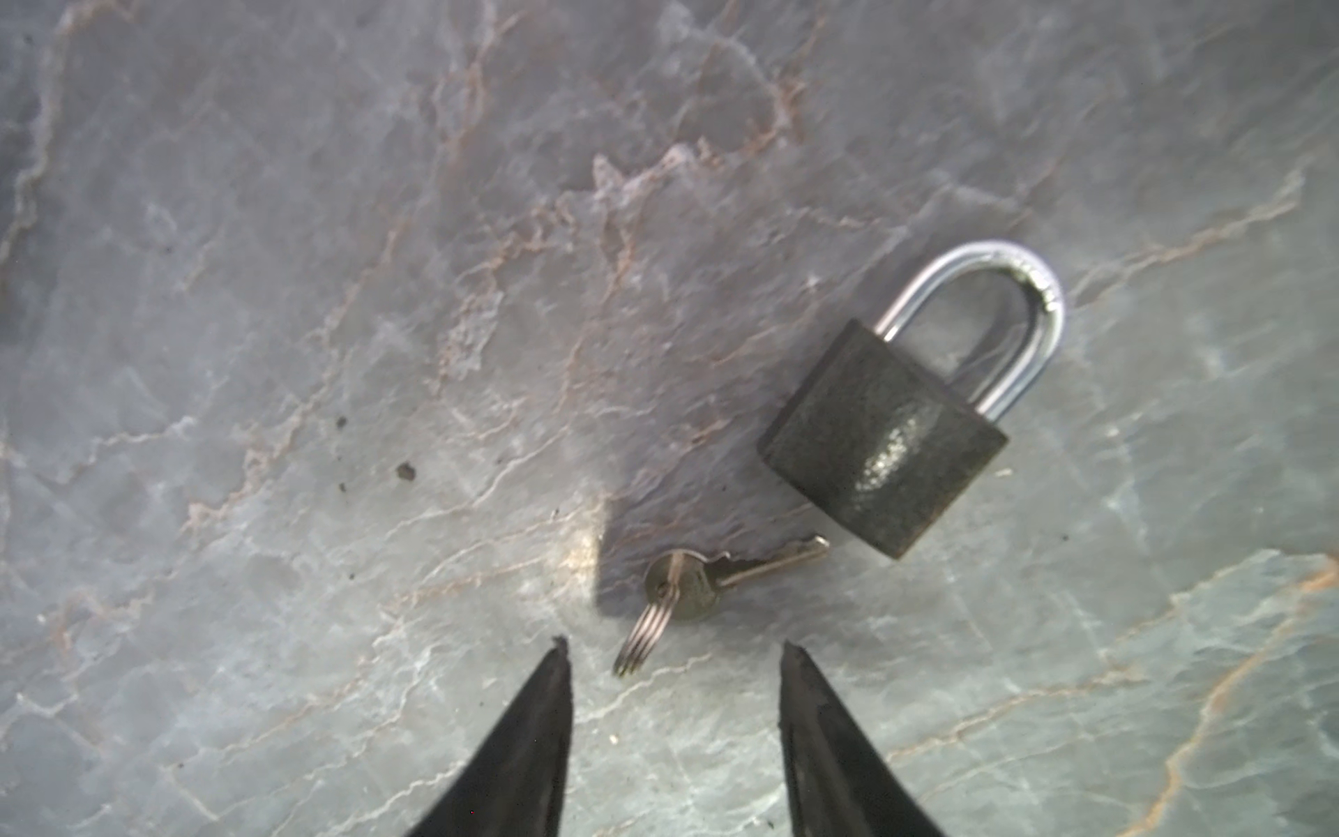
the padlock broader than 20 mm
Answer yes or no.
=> yes
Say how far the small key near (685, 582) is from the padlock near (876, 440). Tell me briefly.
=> Looks like 51 mm.
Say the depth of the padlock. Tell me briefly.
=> Its depth is about 79 mm.
